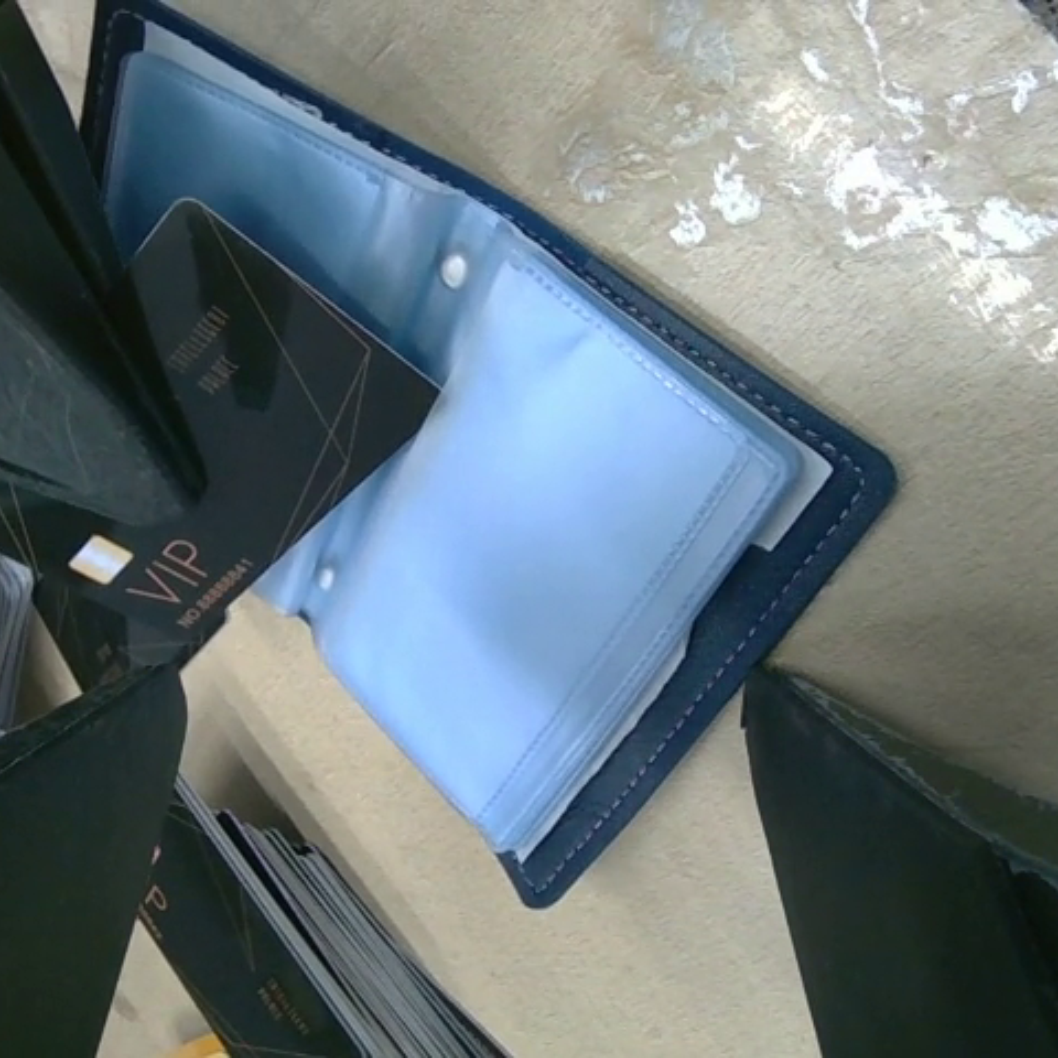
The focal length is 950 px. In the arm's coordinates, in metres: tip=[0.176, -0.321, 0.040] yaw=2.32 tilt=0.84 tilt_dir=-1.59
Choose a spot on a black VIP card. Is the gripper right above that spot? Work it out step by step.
Black VIP card: at (234, 430)
Where the gripper would land: (541, 649)
Error right in the image: about -0.053 m
Error up in the image: about 0.034 m
Image right, in the arm's axes = (cos(yaw), sin(yaw)) = (cos(2.32), sin(2.32)) = (-0.681, 0.732)
Image up, in the arm's axes = (-sin(yaw), cos(yaw)) = (-0.732, -0.681)
Move = error right * image right + error up * image up = -0.053 * (-0.681, 0.732) + 0.034 * (-0.732, -0.681) = (0.011, -0.062) m
Goal = tip + move = (0.176, -0.321) + (0.011, -0.062) = (0.187, -0.383) m
Distance to move = sqrt(0.011^2 + (-0.062)^2) = 0.063 m
Lined up (within 0.02 m)? 0.063 >= 0.02, so no
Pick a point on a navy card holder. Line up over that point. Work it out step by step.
Navy card holder: at (710, 642)
Where the gripper would land: (541, 649)
Error right in the image: about 0.029 m
Error up in the image: about 0.007 m
Image right, in the arm's axes = (cos(yaw), sin(yaw)) = (cos(2.32), sin(2.32)) = (-0.681, 0.732)
Image up, in the arm's axes = (-sin(yaw), cos(yaw)) = (-0.732, -0.681)
Move = error right * image right + error up * image up = 0.029 * (-0.681, 0.732) + 0.007 * (-0.732, -0.681) = (-0.025, 0.016) m
Goal = tip + move = (0.176, -0.321) + (-0.025, 0.016) = (0.151, -0.305) m
Distance to move = sqrt((-0.025)^2 + 0.016^2) = 0.030 m
Lined up already (within 0.02 m)? 0.030 >= 0.02, so no
